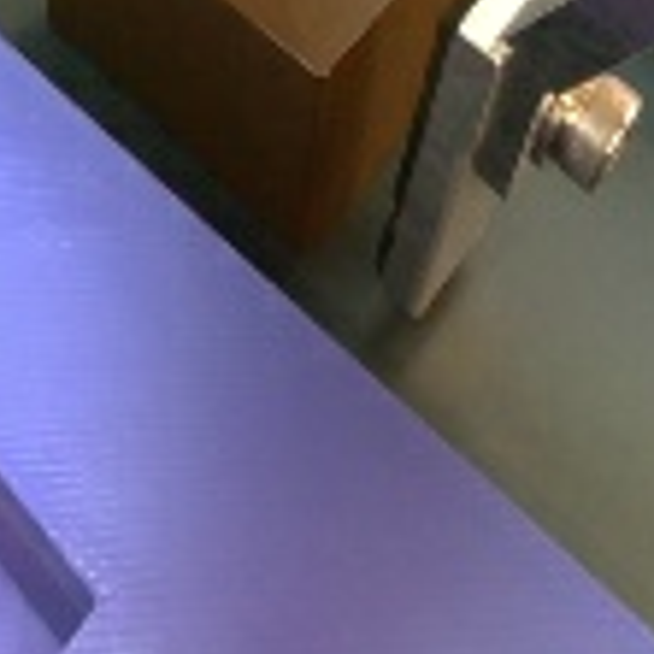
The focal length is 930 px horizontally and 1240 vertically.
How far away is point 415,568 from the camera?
0.065m

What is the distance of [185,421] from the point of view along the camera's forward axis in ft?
0.222

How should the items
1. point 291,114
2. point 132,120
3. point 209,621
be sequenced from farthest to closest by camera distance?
1. point 132,120
2. point 291,114
3. point 209,621

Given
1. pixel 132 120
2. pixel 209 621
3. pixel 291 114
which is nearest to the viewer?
pixel 209 621

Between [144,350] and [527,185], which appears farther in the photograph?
[527,185]

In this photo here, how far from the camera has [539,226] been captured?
152 mm

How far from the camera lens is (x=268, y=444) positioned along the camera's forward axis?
0.222ft

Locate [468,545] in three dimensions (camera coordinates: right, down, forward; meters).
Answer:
(0.009, 0.011, 0.066)

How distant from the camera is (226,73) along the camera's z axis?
0.132m

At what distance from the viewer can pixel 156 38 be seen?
0.457ft

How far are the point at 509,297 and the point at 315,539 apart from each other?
86 mm

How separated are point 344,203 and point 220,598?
9.0cm

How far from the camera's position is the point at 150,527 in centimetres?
6.4

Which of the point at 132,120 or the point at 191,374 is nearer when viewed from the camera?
the point at 191,374

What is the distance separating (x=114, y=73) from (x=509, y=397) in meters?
0.075

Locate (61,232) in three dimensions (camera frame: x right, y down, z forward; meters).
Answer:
(-0.022, -0.006, 0.074)

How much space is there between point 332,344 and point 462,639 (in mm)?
18

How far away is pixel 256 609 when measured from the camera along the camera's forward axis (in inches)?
2.45

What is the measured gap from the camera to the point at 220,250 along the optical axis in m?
0.075

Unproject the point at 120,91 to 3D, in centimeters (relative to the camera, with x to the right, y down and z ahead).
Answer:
(-3.5, -3.1, 15.5)

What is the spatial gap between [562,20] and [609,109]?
0.015m

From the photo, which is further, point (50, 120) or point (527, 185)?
point (527, 185)
